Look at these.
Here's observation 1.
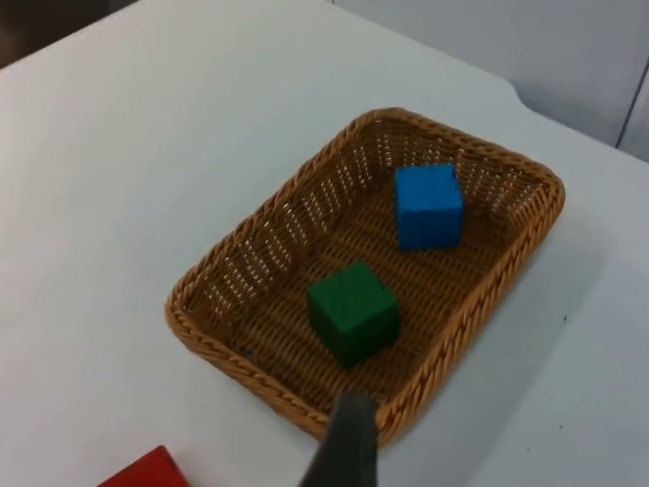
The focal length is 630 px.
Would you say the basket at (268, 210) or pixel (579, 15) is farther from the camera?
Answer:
pixel (579, 15)
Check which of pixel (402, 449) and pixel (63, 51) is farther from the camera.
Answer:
pixel (63, 51)
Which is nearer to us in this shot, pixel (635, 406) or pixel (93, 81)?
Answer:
pixel (635, 406)
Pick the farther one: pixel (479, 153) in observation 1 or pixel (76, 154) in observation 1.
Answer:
pixel (76, 154) in observation 1
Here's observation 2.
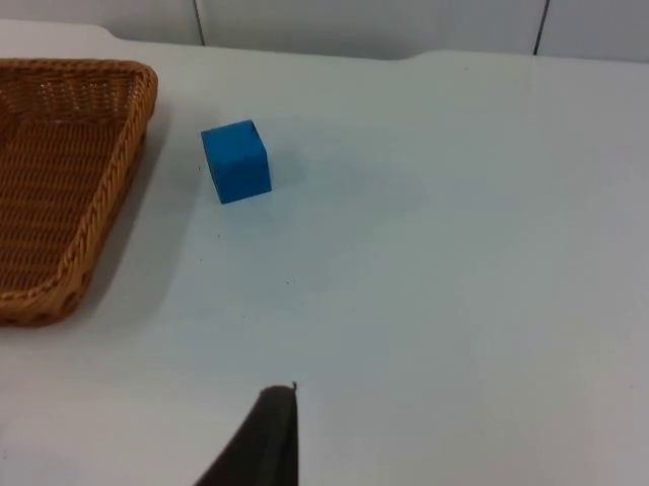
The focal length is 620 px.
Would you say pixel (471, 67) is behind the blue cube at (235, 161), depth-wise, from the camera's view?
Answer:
Yes.
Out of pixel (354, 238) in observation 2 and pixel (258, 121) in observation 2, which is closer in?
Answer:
pixel (354, 238) in observation 2
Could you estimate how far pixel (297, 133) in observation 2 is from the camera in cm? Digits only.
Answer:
63.1
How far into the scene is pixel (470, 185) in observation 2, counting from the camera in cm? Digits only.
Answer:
57.2
